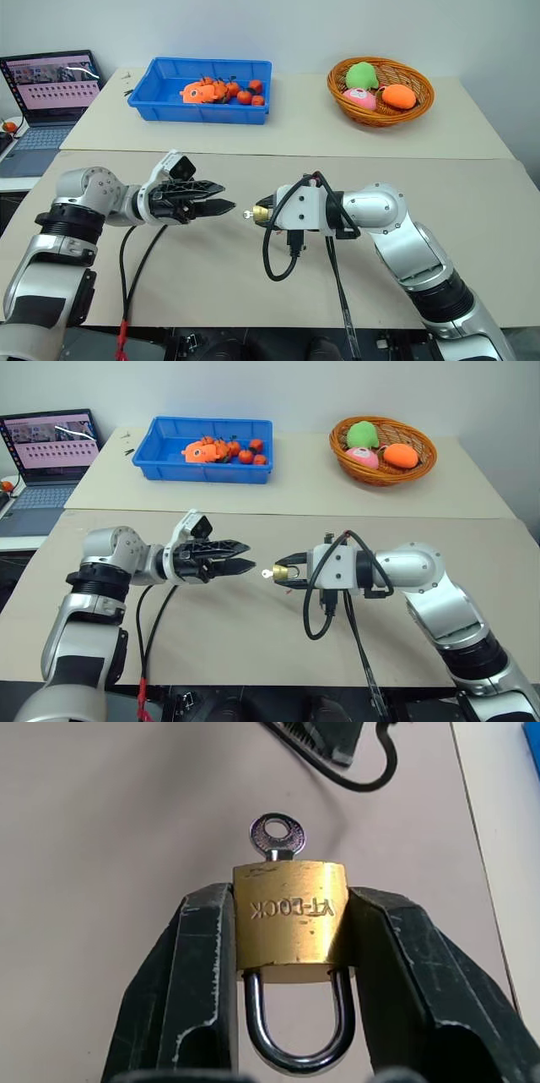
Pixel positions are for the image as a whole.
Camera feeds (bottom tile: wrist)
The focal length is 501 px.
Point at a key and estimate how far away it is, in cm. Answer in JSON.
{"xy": [278, 839], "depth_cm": 11.5}
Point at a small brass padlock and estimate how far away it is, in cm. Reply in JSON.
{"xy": [289, 921], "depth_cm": 9.4}
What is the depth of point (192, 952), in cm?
7.2
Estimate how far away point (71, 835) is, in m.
0.206
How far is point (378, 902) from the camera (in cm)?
9.1
